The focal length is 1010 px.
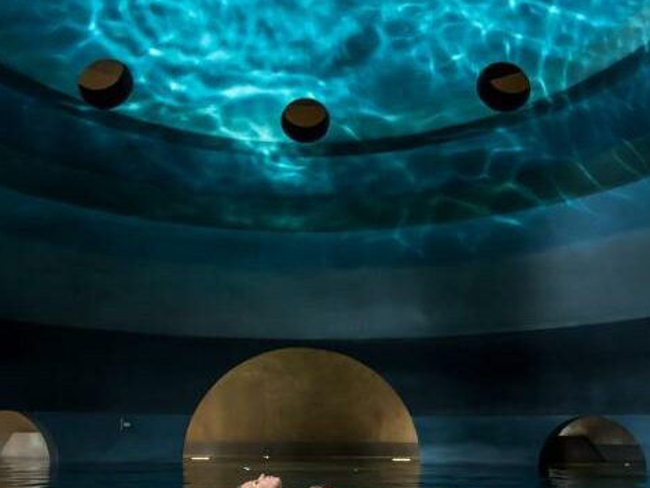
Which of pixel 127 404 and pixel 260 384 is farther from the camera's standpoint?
pixel 260 384

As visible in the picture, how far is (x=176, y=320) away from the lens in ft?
53.2

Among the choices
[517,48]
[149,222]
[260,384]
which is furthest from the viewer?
[260,384]

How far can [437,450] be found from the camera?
1646cm

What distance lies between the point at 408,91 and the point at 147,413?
21.7ft

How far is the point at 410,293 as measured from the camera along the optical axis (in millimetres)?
16530

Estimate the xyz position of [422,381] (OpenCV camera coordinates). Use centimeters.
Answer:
(158, 224, 1654)

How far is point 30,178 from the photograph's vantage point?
547 inches

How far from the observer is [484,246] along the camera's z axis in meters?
15.9

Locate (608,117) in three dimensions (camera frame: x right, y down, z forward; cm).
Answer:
(363, -163, 1305)

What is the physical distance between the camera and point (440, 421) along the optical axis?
16506mm

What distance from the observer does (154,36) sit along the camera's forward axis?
12.9 m

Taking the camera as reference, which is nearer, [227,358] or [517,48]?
[517,48]

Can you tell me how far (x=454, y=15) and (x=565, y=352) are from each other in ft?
18.3

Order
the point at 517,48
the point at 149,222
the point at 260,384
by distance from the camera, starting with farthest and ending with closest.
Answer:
the point at 260,384
the point at 149,222
the point at 517,48

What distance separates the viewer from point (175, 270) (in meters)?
16.1

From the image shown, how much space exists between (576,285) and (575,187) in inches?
62.1

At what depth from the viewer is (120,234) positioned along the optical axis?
1544cm

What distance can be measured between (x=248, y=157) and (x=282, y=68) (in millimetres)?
1682

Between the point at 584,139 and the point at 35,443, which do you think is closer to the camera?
the point at 584,139

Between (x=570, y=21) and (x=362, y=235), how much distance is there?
214 inches

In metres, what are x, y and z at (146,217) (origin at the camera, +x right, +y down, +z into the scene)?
(-2.74, -0.40, 15.43)

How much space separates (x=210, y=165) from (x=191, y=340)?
3.08 m
